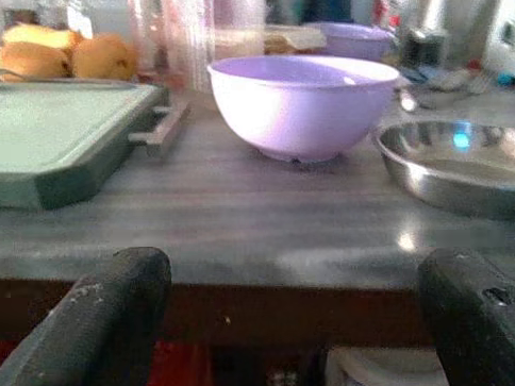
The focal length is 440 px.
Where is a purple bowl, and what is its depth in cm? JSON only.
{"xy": [300, 107], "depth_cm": 27.9}
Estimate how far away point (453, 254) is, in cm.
9.3
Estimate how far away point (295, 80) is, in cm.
38.6
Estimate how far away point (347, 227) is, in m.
0.24
